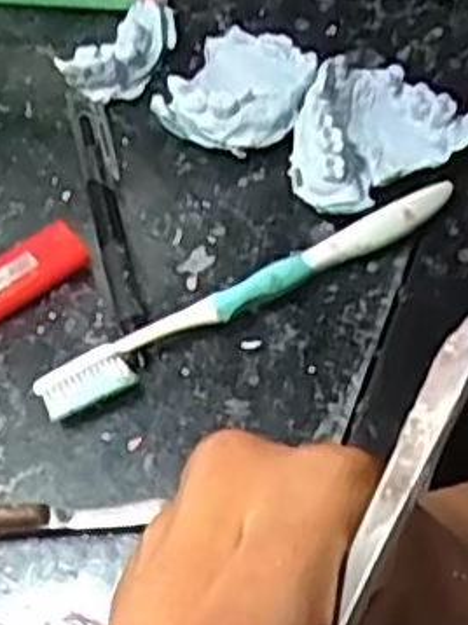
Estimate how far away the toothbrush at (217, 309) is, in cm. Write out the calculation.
Opposite edges: (44, 402), (449, 198)
True size across the view ≈ 17.8 cm
Apparent size = √((449 - 44)² + (402 - 198)²) = 453 px
Focal length ≈ 1030 px
Distance = focal length × true size / apparent size = 1030 × 17.8 / 453 = 40.5 cm
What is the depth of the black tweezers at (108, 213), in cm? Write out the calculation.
Opposite edges: (83, 97), (132, 330)
True size across the view ≈ 9.9 cm
Apparent size = √((132 - 83)² + (330 - 97)²) = 238 px
Distance = focal length × true size / apparent size = 1030 × 9.9 / 238 = 42.8 cm
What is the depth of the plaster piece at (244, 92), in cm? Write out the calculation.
Opposite edges: (168, 76), (290, 130)
True size across the view ≈ 5.8 cm
Apparent size = √((290 - 168)² + (130 - 76)²) = 133 px
Distance = focal length × true size / apparent size = 1030 × 5.8 / 133 = 44.9 cm
